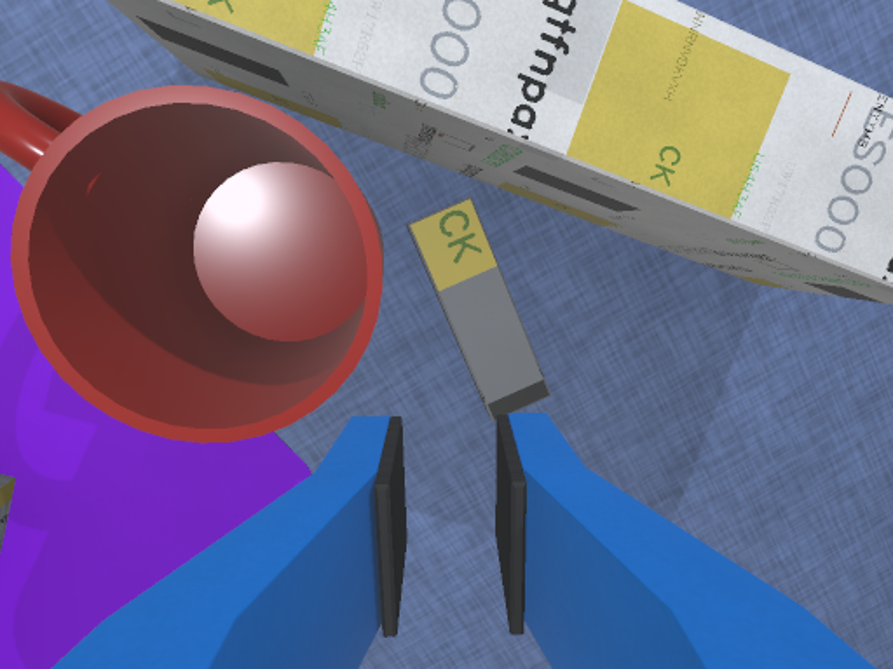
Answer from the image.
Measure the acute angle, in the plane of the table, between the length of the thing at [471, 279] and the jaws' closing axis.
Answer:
68°.
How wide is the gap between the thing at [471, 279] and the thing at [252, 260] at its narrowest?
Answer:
0.4in.
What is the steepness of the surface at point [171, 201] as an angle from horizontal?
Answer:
90°.
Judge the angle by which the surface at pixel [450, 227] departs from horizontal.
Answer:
0°.
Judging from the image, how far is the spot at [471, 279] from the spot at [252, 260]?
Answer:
3.0in.
